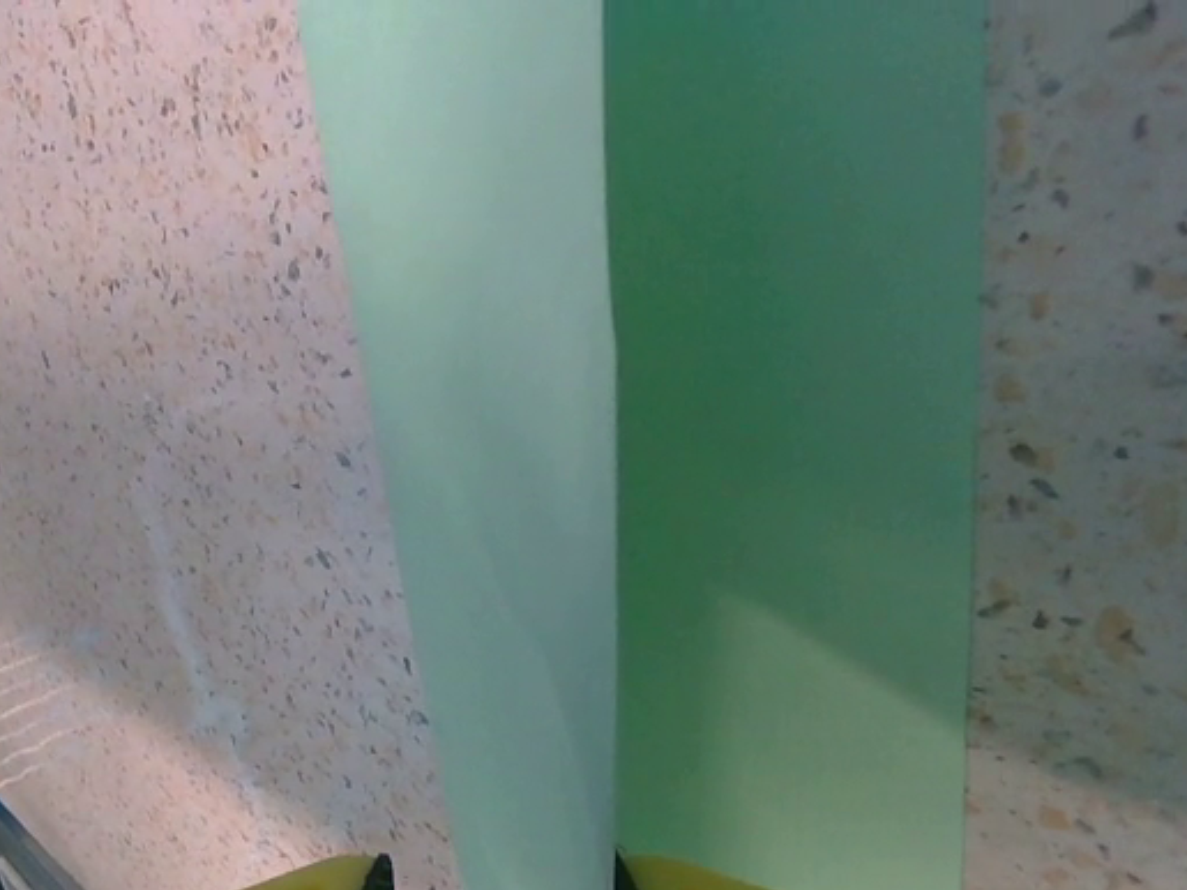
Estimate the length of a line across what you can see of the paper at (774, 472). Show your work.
Real span ~ 4.3 cm
Opposite edges: (623, 472), (973, 472)
Apparent span = 973 - 623 = 350 px
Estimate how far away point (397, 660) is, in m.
0.183
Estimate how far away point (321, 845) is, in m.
0.243
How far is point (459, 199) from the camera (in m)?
0.128
